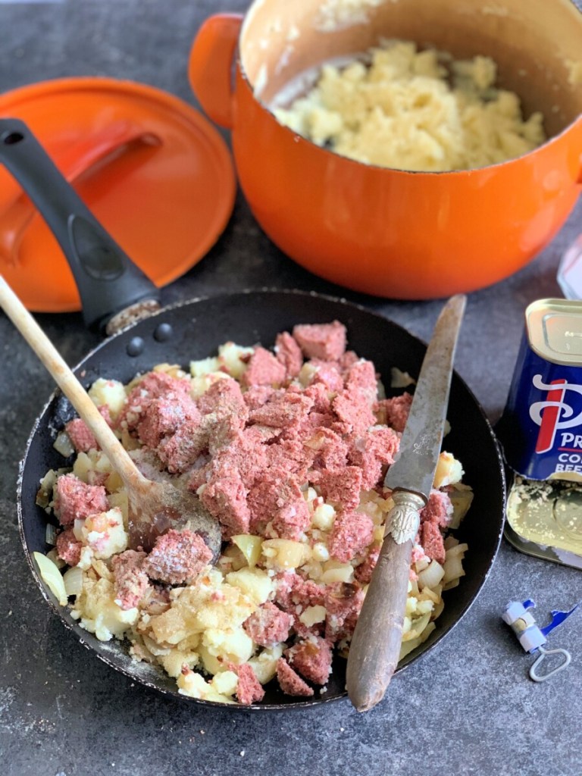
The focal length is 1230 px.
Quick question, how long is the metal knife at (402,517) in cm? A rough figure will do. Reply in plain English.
Measured end to end, the metal knife at (402,517) is approximately 23cm.
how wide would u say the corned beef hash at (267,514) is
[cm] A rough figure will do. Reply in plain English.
Side to side, the width of the corned beef hash at (267,514) is about 24cm.
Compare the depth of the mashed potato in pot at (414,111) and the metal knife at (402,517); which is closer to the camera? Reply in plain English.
Between the mashed potato in pot at (414,111) and the metal knife at (402,517), the one closer to the camera is the metal knife.
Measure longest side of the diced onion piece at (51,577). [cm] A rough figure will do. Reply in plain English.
The actual length of the diced onion piece at (51,577) is close to 3cm.
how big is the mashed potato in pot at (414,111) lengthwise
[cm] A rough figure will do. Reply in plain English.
Physically, the mashed potato in pot at (414,111) is about 19cm in length.
